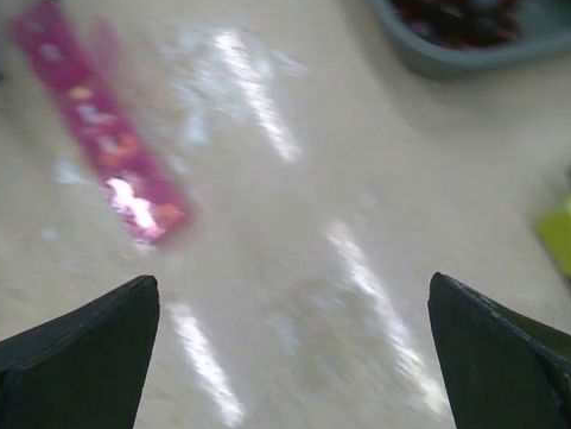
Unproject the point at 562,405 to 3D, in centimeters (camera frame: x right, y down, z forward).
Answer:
(4.4, 3.0, 7.1)

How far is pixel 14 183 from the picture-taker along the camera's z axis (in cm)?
35.6

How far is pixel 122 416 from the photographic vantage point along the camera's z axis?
11.7cm

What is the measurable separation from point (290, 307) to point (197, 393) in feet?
0.29

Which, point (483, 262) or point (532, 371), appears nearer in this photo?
point (532, 371)

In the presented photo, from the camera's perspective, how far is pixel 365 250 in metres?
0.33

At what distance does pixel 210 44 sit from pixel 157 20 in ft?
0.16

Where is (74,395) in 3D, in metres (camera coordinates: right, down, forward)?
(-0.042, 0.036, 0.093)

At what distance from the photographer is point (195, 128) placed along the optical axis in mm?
351

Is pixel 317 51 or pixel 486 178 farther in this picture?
pixel 317 51

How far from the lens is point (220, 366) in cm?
32.2

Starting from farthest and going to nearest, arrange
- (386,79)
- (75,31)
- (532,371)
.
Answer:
(75,31) > (386,79) > (532,371)

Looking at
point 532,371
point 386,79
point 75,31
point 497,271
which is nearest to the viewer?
point 532,371

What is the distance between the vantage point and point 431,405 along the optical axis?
0.31 m

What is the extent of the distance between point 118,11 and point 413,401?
1.194 feet

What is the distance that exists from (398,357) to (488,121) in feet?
0.59

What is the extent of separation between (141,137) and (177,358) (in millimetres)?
163

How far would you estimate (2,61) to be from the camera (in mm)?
373

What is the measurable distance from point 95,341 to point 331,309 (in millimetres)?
234

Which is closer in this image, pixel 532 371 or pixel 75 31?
pixel 532 371

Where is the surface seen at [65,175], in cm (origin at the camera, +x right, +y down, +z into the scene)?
(-16.5, -2.9, 35.4)

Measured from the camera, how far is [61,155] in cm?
35.7

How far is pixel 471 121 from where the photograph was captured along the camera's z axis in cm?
33.4
